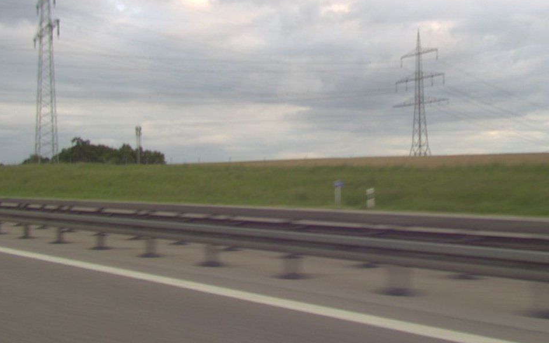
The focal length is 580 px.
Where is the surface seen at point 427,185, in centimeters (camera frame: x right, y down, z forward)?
(886, 76, 3284)

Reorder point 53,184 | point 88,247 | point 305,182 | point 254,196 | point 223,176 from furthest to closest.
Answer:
1. point 53,184
2. point 223,176
3. point 305,182
4. point 254,196
5. point 88,247

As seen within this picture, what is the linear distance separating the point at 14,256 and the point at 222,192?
28583mm

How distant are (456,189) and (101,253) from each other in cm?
2064

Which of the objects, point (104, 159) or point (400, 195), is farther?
point (104, 159)

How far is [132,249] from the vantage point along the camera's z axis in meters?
13.5

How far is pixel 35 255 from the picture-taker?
11.9 m

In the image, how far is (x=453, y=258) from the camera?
6717 mm

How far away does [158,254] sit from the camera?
12128 mm

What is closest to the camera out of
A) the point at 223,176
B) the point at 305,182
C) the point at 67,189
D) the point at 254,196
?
the point at 254,196

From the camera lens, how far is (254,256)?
483 inches

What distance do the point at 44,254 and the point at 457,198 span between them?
20.1 meters

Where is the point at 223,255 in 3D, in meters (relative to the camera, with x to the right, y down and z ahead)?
(-1.04, 1.73, 12.38)

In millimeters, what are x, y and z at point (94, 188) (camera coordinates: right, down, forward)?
(-16589, 1551, 55946)

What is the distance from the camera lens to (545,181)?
93.0 ft

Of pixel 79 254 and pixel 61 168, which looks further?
pixel 61 168

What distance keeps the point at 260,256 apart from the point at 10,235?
9098 millimetres

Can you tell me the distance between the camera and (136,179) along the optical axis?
55.9 meters

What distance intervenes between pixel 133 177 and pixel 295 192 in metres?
24.6

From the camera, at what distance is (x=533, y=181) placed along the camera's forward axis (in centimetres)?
2874

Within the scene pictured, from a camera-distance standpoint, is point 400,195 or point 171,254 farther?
point 400,195

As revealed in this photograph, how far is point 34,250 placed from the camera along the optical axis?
1286 cm

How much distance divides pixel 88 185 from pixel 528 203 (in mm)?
44168
